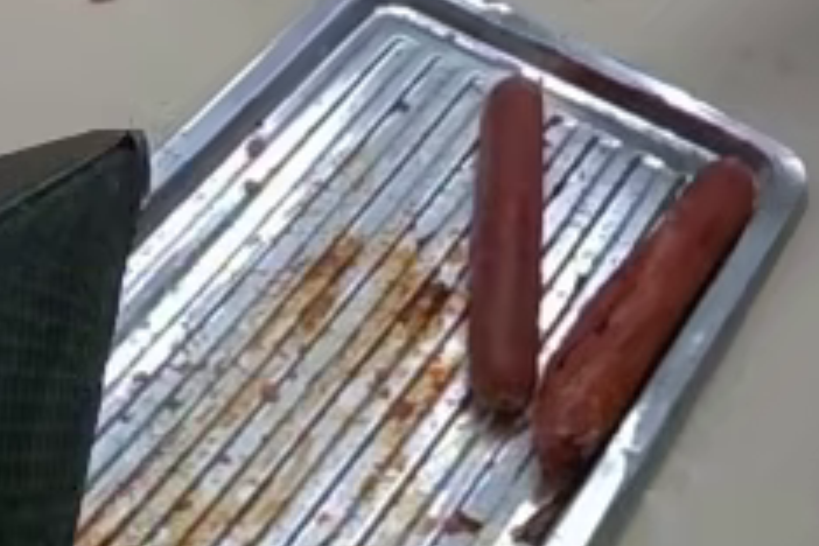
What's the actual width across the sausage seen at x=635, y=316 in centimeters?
approx. 2 cm
